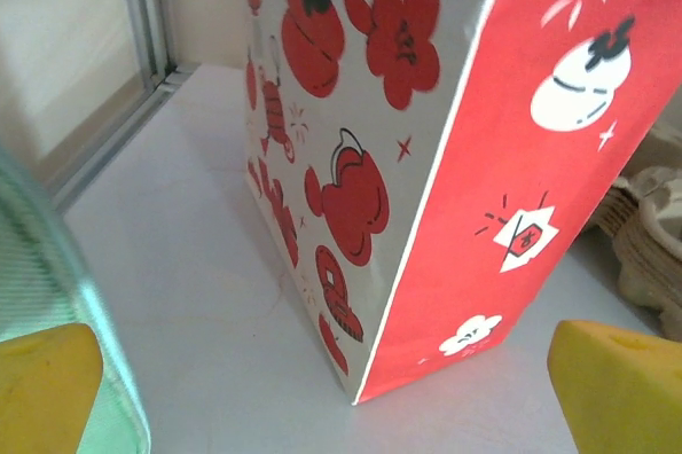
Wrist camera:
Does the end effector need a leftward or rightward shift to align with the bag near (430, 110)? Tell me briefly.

Right!

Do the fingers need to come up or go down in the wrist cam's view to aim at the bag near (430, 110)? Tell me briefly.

Up in the wrist-cam view.

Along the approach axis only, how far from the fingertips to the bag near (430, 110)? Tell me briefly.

Around 6.0cm to go.

